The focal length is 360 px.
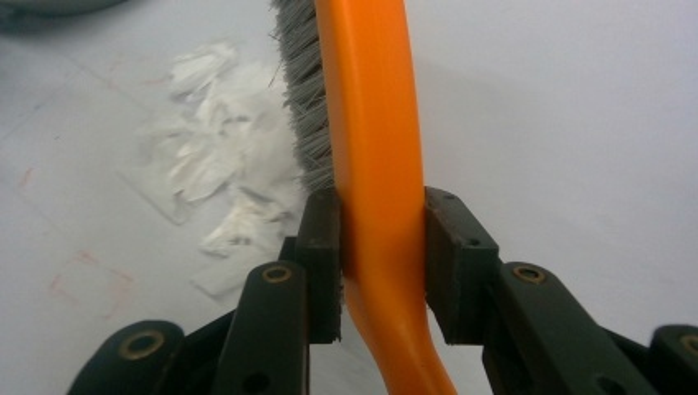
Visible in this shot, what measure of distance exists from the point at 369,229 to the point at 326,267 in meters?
0.020

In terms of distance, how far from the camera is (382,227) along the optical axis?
0.294 ft

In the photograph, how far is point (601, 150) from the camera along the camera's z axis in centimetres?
20.5

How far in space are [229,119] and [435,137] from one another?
0.132 m

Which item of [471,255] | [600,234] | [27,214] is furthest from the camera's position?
[27,214]

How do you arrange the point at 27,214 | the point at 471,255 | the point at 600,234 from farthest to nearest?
the point at 27,214 → the point at 600,234 → the point at 471,255

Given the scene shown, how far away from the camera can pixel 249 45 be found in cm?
25.6

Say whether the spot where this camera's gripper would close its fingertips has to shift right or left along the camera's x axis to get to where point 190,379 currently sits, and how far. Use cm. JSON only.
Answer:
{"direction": "left", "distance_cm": 3.6}

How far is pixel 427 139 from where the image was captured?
0.215 m

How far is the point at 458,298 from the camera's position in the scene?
0.076 metres

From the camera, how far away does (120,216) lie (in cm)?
21.5

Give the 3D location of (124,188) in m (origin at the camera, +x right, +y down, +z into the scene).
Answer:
(-0.140, -0.005, 0.222)

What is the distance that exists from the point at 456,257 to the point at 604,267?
154 mm

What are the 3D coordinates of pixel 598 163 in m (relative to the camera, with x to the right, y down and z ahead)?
(0.142, -0.019, 0.202)

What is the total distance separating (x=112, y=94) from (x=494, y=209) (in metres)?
0.265

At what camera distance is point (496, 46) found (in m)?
0.238

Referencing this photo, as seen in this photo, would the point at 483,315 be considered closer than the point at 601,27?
Yes

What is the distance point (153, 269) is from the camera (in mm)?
201

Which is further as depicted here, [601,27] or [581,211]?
[601,27]

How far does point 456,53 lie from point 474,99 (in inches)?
1.51

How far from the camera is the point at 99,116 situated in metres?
0.245

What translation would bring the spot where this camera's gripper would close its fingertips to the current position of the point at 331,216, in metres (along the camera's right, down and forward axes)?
(-0.013, -0.002, -0.025)

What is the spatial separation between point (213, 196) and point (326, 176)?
112 millimetres

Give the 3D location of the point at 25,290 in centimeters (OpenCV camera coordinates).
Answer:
(-18.4, 5.3, 20.3)

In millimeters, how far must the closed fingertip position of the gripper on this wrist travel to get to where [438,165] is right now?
109

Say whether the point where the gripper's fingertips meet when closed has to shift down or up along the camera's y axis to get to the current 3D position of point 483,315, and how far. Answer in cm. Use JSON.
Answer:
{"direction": "down", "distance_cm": 1.9}

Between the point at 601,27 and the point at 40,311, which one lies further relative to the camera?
the point at 601,27
